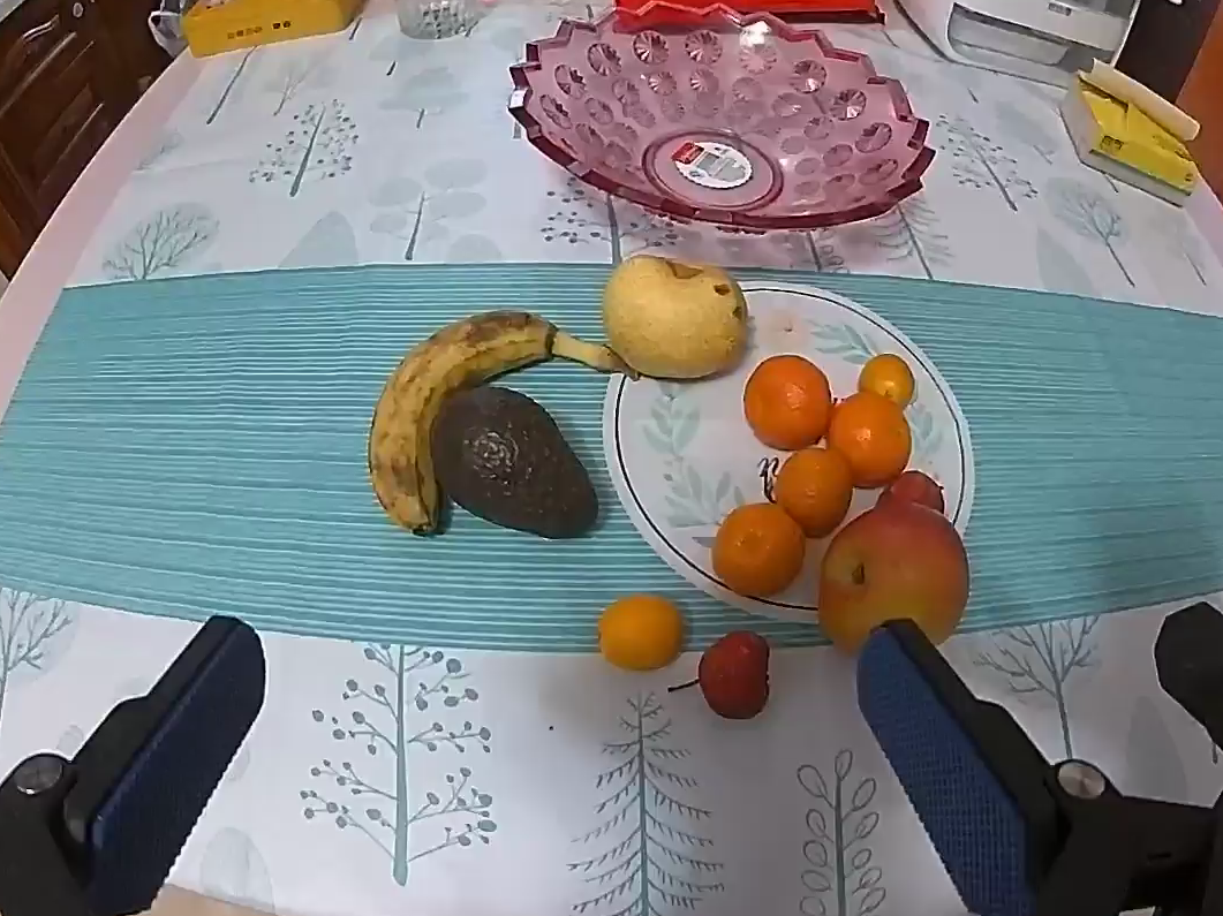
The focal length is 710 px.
Q1. A pointer held at the yellow pear should indicate the small red fruit at pixel (918, 482). Which way in the image does it aim horizontally, right or left?
A1. right

Q2. If things can only be pushed leftward in the camera's view, which of the small red fruit at pixel (918, 482) or the yellow pear should be pushed to widen the gap between them?
A2. the yellow pear

